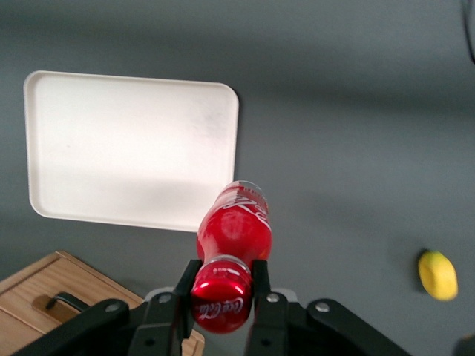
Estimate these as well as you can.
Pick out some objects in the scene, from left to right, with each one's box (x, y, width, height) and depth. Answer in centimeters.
- wooden box: [0, 251, 204, 105], 41.1 cm
- white rectangular tray: [24, 71, 214, 160], 51.7 cm
- yellow lemon: [418, 251, 40, 50], 49.5 cm

